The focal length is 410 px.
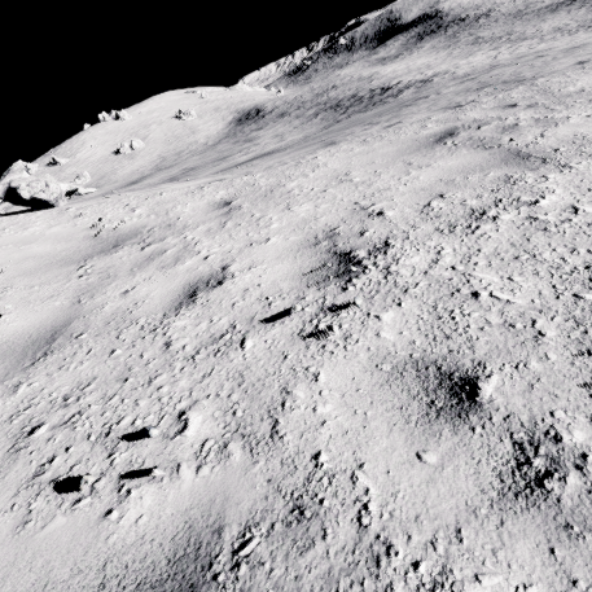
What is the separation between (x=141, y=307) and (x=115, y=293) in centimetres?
55

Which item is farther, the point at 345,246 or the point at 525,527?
the point at 345,246

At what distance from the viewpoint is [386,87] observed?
55.1 m

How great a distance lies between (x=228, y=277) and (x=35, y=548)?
6.62ft

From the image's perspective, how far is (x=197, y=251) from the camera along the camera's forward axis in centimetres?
380

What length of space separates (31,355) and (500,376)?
288 cm

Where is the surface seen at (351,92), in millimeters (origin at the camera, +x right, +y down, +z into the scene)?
(8903, -32117, 69706)

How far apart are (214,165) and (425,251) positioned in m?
45.0

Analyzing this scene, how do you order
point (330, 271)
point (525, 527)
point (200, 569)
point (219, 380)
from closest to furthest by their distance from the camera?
point (525, 527) → point (200, 569) → point (219, 380) → point (330, 271)

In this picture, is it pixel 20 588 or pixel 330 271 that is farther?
pixel 330 271

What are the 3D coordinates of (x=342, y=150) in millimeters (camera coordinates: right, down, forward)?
(666, -2041, 6145)

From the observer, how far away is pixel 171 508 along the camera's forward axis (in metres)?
1.38

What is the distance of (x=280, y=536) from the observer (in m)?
1.19

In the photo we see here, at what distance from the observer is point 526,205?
2.84 metres

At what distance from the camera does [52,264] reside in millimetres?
4165

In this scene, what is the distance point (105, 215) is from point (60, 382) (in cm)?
330

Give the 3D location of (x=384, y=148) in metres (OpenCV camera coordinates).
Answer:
(1.15, -1.89, 5.60)

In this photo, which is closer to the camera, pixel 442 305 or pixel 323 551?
pixel 323 551

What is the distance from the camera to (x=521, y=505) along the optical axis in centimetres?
109

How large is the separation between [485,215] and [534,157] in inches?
52.5

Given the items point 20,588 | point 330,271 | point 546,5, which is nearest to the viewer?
point 20,588

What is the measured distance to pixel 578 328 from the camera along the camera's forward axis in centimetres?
164

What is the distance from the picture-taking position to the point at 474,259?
2.35 meters
